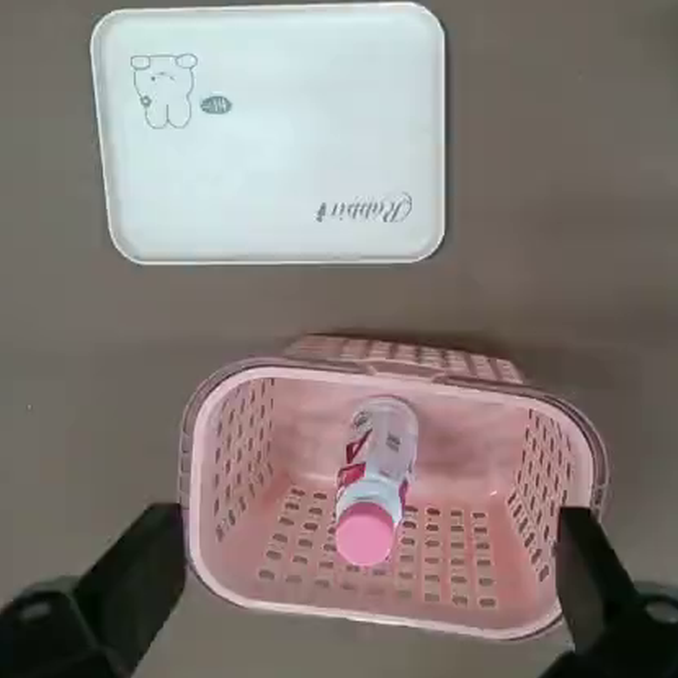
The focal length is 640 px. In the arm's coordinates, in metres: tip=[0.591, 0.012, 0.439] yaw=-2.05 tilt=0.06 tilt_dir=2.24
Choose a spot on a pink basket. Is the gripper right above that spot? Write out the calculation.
Pink basket: pixel (236, 592)
Where the gripper would land: (418, 277)
Error right in the picture ≈ -0.136 m
Error up in the picture ≈ -0.218 m
Picture right, in the arm's axes = (cos(yaw), sin(yaw)) = (cos(-2.05), sin(-2.05)) = (-0.461, -0.887)
Picture up, in the arm's axes = (-sin(yaw), cos(yaw)) = (0.887, -0.461)
Move = error right * picture right + error up * picture up = -0.136 * (-0.461, -0.887) + (-0.218) * (0.887, -0.461) = (-0.131, 0.221) m
Target = tip + move = (0.591, 0.012) + (-0.131, 0.221) = (0.460, 0.233) m
Distance to move = sqrt((-0.131)^2 + 0.221^2) = 0.257 m
Lined up (within 0.02 m)? 0.257 >= 0.02, so no
